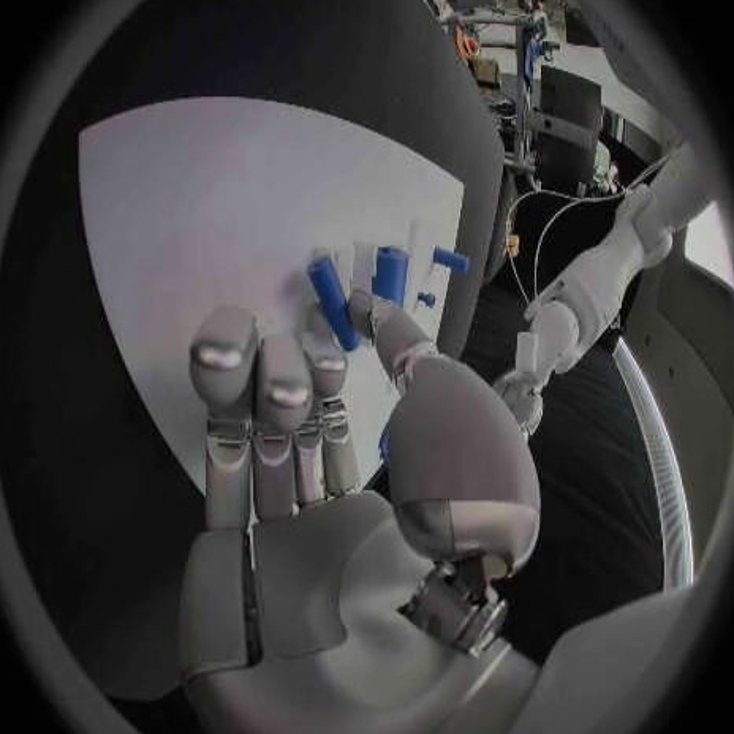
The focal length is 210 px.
The camera is separated from point [304, 263] by 0.12m.
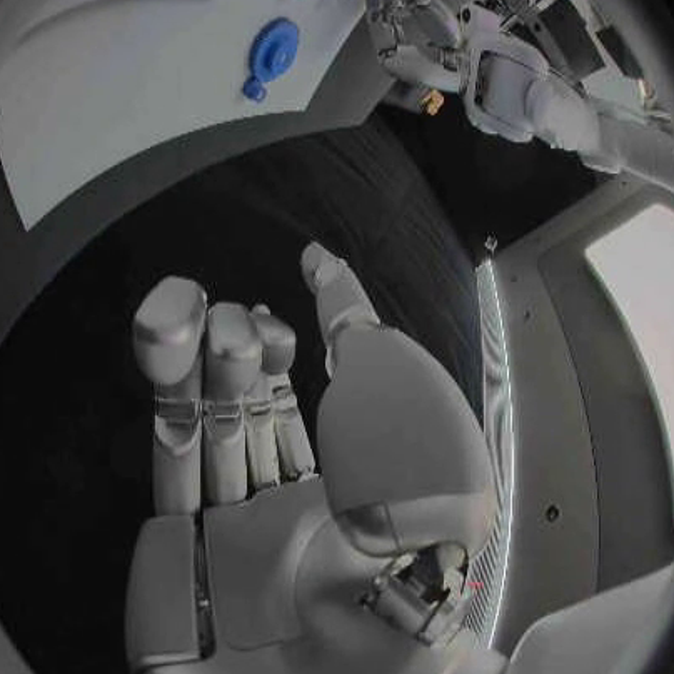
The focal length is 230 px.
The camera is separated from point [481, 279] by 2.70m.
